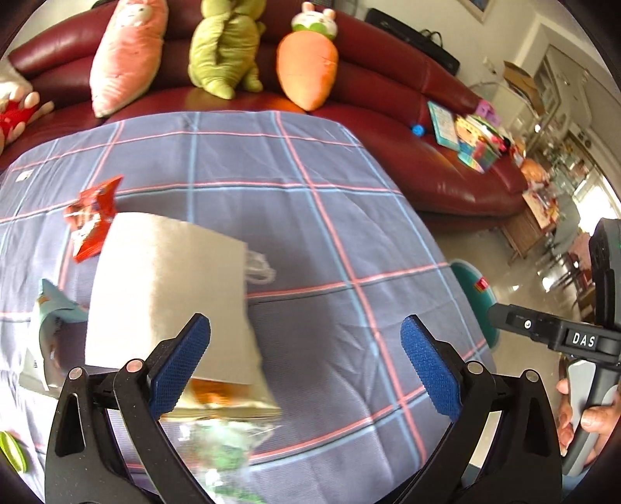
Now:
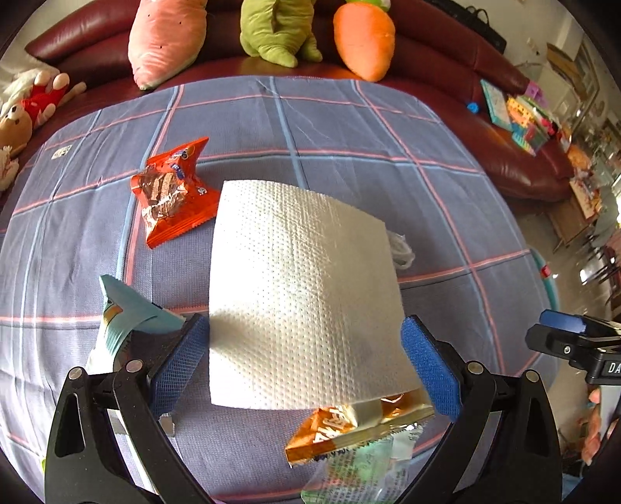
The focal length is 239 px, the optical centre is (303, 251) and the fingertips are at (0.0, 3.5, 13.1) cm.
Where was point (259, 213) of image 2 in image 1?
[130, 238]
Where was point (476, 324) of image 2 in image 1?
[354, 337]
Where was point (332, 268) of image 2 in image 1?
[167, 278]
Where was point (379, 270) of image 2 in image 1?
[220, 282]
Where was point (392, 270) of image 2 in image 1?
[240, 283]
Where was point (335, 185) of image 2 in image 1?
[218, 213]
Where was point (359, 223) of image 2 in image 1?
[213, 244]
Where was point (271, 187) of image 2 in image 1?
[144, 218]
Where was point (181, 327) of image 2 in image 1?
[86, 319]
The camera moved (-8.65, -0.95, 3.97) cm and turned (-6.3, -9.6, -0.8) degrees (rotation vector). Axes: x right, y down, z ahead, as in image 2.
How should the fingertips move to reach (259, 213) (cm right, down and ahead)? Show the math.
Match in image 1: (130, 238)
Lens distortion: too large to triangulate
Depth ≈ 13.6 cm
Right of the camera ≈ -2.6 cm
Down from the camera ≈ -2.3 cm
Offset = (right, down, depth) - fingertips = (-2.6, -2.3, 13.6) - (0.0, 3.5, 13.1) = (-2.6, -5.8, 0.5) cm
Between the fingers? no
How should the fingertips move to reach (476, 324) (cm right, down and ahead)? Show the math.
Match in image 1: (354, 337)
Lens distortion: too large to triangulate
Depth ≈ 18.7 cm
Right of the camera ≈ 17.5 cm
Down from the camera ≈ 7.4 cm
Offset = (right, down, depth) - fingertips = (17.5, 7.4, 18.7) - (0.0, 3.5, 13.1) = (17.5, 3.9, 5.6) cm
Between the fingers? no
